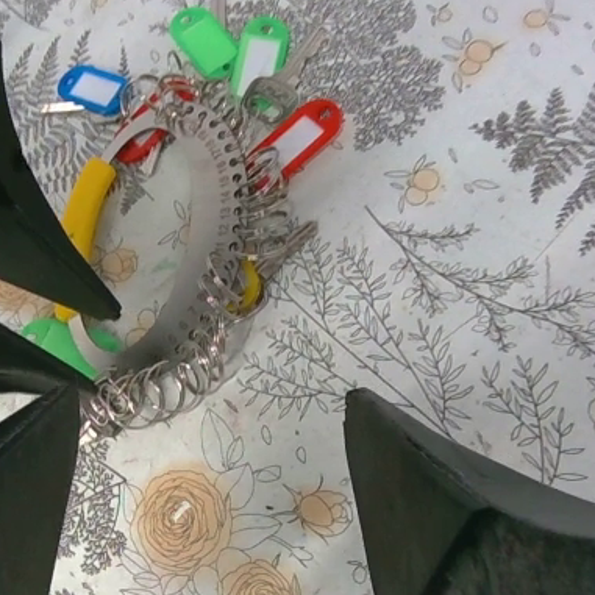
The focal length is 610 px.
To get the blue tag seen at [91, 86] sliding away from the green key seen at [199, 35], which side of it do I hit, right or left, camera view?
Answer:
Right.
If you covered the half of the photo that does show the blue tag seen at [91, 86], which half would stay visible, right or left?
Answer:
Right.
